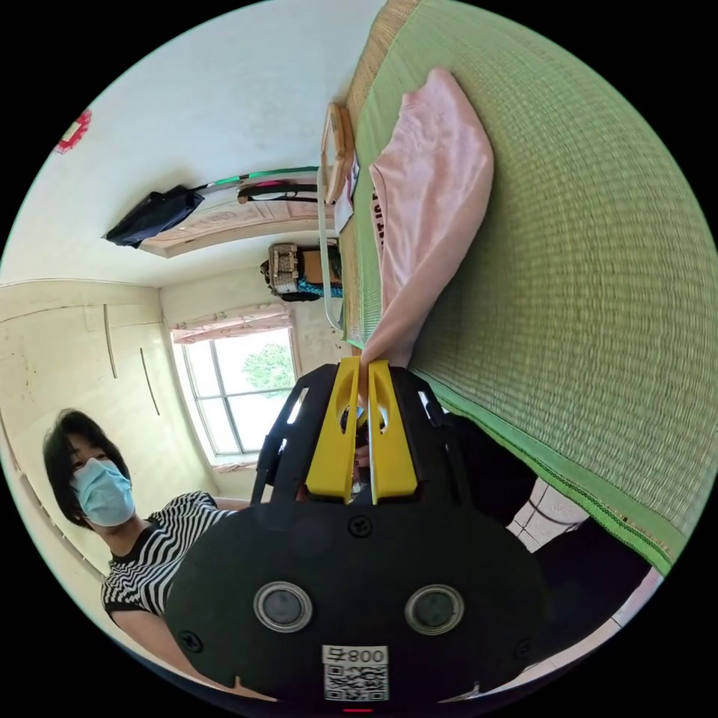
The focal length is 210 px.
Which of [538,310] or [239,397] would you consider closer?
[538,310]

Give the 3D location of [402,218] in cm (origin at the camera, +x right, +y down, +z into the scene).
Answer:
(6.8, -24.0, 28.9)

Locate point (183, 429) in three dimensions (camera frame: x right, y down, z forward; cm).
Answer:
(-291.5, 105.6, 262.1)

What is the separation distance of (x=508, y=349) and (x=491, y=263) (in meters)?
0.084

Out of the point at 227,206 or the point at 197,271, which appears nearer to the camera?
the point at 227,206

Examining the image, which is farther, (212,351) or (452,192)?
(212,351)

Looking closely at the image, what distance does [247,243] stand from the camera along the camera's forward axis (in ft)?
5.731

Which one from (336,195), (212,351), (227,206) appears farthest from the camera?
(212,351)

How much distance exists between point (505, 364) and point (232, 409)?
3806mm

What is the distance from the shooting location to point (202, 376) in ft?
9.315

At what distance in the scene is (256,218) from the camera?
136.2 centimetres

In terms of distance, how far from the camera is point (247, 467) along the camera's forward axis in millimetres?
3161

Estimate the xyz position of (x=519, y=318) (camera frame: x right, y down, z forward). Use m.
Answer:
(0.133, -0.039, 0.143)

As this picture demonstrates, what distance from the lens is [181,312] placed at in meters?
2.405

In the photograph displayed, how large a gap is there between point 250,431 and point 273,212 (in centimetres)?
331.1

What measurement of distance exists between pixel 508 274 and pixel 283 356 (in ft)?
10.367

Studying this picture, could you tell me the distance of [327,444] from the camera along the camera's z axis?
0.072 meters

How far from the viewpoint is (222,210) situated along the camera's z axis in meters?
1.043

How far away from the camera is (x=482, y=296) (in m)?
0.183

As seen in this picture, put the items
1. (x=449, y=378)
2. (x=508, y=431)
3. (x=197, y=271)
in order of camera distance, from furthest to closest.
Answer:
1. (x=197, y=271)
2. (x=449, y=378)
3. (x=508, y=431)

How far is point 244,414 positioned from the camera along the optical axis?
3.176 meters

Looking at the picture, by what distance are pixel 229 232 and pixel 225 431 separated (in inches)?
125.00

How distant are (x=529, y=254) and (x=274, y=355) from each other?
3.215m
